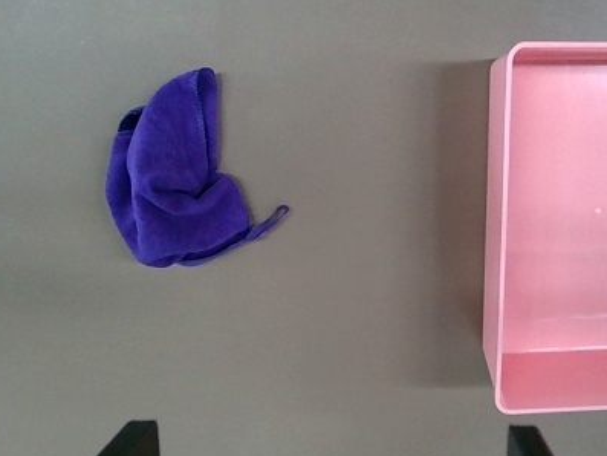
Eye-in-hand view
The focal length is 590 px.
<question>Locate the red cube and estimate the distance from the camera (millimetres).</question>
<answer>Not in the image</answer>
<question>What is the distance between the camera and the purple cloth? [millimetres] A rough figure will do. Number only.</question>
<answer>524</answer>
<question>Any idea how far point x=537, y=345 is from point x=512, y=190? [millimetres] A rough figure will do. Number only.</question>
<answer>168</answer>
<question>Do you have the pink bin in sight?</question>
<answer>Yep</answer>
